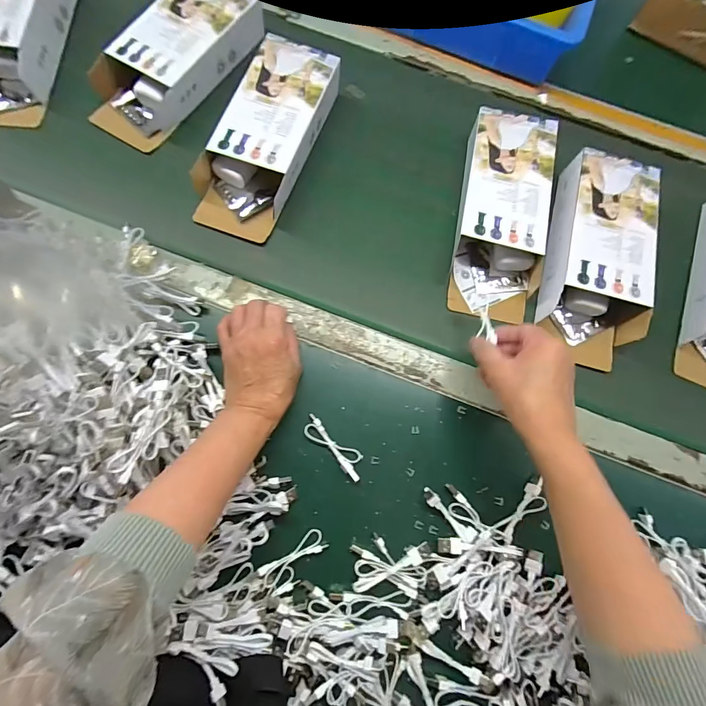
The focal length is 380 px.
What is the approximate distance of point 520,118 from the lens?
468mm

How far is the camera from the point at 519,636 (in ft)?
1.137

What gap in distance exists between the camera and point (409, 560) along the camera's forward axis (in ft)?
1.162

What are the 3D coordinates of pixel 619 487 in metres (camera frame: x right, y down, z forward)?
(0.280, 0.142, 0.402)

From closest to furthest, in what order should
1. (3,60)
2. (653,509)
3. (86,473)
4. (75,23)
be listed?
(86,473)
(653,509)
(3,60)
(75,23)

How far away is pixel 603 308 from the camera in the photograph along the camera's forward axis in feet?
1.432

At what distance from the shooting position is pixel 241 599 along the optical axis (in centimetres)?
34.2

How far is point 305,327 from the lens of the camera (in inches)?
17.08

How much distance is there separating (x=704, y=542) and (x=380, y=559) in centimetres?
32.9

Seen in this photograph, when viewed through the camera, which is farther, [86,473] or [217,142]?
[217,142]

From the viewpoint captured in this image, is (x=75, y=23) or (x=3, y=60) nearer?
(x=3, y=60)

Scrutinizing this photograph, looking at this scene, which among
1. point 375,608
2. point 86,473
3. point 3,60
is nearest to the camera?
point 86,473

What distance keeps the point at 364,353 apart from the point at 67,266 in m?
0.309

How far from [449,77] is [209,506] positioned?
0.619 meters

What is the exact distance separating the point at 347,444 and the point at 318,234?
10.23 inches

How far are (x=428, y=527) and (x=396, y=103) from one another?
532 millimetres

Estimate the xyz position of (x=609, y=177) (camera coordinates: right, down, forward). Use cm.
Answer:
(30.5, -20.9, 45.5)

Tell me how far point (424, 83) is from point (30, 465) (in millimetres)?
623

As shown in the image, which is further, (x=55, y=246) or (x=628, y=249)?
(x=628, y=249)

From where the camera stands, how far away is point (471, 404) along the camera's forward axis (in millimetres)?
416

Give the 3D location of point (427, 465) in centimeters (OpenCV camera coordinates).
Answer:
(7.8, 11.7, 39.9)

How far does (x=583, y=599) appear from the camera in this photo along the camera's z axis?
0.287 meters

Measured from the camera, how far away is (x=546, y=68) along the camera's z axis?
52.6 centimetres
